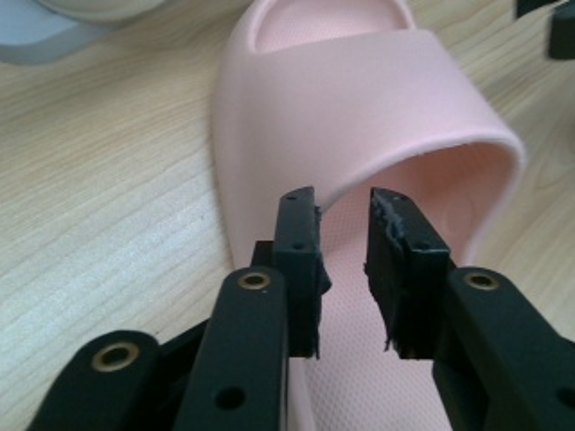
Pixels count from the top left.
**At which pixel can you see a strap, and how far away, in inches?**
(x=354, y=99), 5 in

